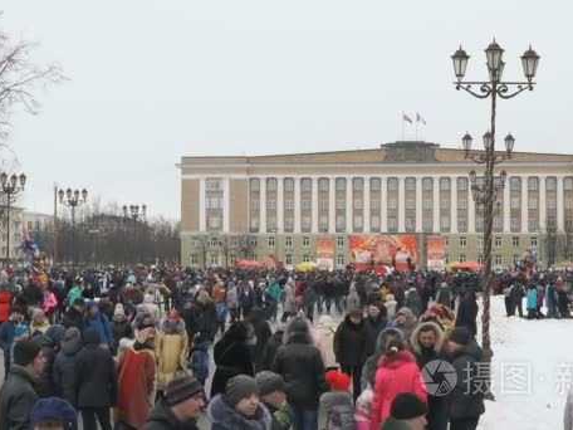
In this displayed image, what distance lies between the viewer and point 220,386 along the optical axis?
402 inches

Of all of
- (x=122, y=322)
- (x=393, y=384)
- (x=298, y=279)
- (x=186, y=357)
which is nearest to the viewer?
(x=393, y=384)

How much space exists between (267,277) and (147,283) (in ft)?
42.2

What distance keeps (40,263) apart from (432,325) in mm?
37363

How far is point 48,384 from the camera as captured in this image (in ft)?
33.5

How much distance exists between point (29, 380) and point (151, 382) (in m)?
2.70

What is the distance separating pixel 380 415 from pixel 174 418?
3.35m

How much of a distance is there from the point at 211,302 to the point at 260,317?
14.0 feet

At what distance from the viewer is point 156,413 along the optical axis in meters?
5.17

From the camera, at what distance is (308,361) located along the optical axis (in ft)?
31.1

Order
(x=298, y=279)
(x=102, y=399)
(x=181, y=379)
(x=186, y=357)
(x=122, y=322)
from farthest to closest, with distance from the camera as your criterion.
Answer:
(x=298, y=279), (x=122, y=322), (x=186, y=357), (x=102, y=399), (x=181, y=379)

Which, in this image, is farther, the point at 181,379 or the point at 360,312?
the point at 360,312

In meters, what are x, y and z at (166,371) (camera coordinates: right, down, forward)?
(-1.37, 1.78, 11.37)

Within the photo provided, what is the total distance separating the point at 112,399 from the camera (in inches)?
382

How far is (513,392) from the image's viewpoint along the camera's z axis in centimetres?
1470

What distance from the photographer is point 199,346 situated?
13.3m

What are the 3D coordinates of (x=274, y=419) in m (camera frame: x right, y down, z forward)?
(-0.08, 1.41, 6.86)

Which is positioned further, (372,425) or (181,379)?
(372,425)

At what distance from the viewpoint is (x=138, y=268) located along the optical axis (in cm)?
4094

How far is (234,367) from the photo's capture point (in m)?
10.2

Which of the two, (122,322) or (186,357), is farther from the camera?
(122,322)

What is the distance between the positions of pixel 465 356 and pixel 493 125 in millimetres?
10116

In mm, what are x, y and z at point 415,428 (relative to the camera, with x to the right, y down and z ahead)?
(678, 1121, 5217)
